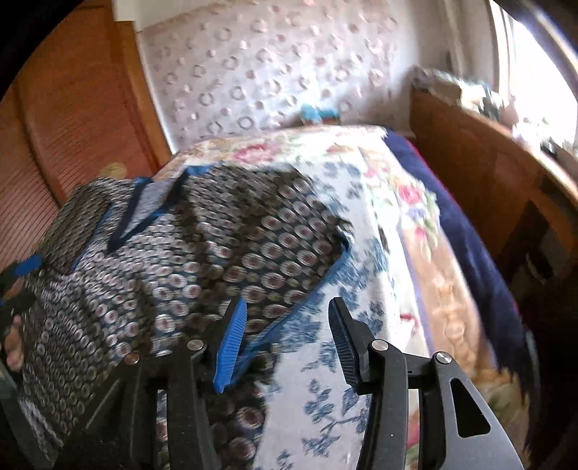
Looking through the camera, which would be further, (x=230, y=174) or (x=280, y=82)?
(x=280, y=82)

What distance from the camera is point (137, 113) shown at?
96.6 centimetres

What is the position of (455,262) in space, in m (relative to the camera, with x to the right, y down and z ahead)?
(0.439, 0.043, 0.479)

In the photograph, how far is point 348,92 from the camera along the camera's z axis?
159.8 centimetres

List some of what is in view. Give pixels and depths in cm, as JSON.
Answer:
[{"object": "bed", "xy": [415, 224], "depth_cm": 59.4}]

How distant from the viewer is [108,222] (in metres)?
0.324

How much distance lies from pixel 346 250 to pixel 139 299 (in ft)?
0.708

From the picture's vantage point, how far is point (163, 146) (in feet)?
6.220

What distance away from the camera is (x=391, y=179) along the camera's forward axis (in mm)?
773

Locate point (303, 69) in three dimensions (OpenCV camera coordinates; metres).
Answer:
(0.120, -1.517, 1.499)

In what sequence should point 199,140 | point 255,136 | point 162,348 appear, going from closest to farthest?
point 162,348, point 255,136, point 199,140

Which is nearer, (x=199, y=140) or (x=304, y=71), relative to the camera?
(x=304, y=71)

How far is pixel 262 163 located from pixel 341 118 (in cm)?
123.7

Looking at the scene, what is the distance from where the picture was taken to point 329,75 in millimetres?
1513

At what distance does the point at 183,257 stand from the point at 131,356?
0.183 m

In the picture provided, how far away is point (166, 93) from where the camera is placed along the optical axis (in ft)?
5.297

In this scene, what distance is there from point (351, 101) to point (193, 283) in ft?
6.771

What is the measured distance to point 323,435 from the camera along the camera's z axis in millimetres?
99
